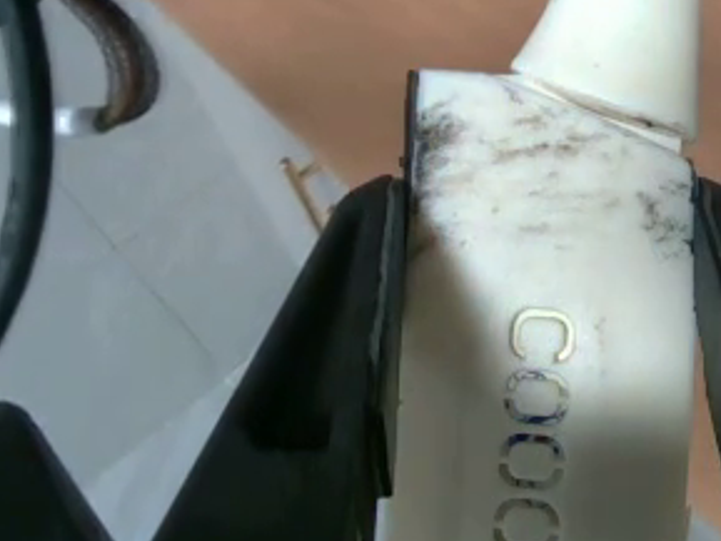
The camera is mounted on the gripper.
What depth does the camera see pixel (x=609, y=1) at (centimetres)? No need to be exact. 15 cm.
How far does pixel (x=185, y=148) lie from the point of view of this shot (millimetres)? 1191 mm.
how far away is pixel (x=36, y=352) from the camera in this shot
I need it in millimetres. 1277 mm.
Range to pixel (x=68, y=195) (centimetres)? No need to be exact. 114 cm.
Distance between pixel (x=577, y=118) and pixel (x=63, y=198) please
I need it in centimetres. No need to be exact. 109 cm.
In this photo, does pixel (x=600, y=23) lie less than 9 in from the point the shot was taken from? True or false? True.
